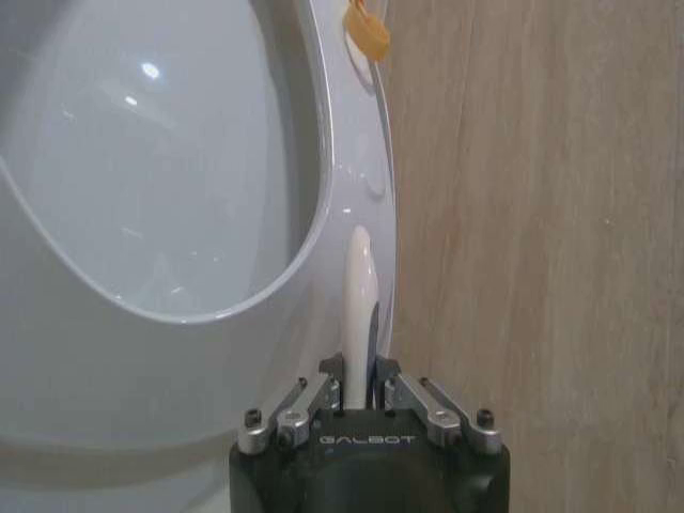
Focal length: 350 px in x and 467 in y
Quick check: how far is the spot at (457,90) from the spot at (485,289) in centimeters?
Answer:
That's roughly 32.2 centimetres.
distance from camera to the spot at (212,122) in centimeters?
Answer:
Close to 30.4 centimetres.
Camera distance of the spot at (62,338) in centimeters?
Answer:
Maybe 16.3 centimetres.
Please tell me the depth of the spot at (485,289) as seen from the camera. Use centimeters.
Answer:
58.7 centimetres, roughly.
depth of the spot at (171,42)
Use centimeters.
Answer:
I'd say 29.4 centimetres.
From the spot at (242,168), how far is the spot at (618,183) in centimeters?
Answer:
Straight line: 50.5 centimetres.
